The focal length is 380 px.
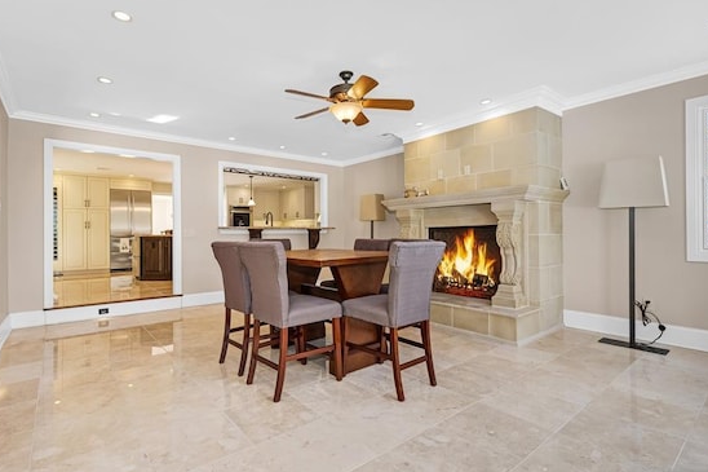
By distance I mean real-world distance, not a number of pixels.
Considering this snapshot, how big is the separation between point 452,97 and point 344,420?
3320 millimetres

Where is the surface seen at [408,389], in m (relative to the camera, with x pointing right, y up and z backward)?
(0.37, -1.05, -2.63)

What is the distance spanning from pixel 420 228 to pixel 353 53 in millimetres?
2565

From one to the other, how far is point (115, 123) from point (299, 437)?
457 centimetres

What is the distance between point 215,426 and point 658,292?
405 centimetres

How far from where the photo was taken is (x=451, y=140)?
477 centimetres

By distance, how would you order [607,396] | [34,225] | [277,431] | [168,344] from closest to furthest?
[277,431] → [607,396] → [168,344] → [34,225]

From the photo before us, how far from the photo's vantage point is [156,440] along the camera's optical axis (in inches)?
75.6

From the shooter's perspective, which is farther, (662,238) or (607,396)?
(662,238)

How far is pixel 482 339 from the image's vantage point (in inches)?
154

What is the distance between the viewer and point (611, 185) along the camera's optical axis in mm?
3677

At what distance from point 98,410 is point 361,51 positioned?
307 cm

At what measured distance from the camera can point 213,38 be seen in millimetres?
2711

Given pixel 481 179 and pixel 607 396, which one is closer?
pixel 607 396

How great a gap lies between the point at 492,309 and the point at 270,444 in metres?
2.76

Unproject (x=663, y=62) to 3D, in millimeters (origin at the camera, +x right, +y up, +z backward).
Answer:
(2648, 1491, -3422)

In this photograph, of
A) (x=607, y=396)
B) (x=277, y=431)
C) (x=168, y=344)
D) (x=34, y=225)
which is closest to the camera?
(x=277, y=431)

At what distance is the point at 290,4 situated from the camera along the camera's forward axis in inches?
92.7

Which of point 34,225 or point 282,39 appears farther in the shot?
point 34,225

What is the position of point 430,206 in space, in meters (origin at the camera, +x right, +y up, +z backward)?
(0.92, 0.36, -4.70)

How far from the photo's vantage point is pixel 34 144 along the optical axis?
14.0ft

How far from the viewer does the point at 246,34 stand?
2674 mm

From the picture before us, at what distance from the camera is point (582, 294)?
168 inches
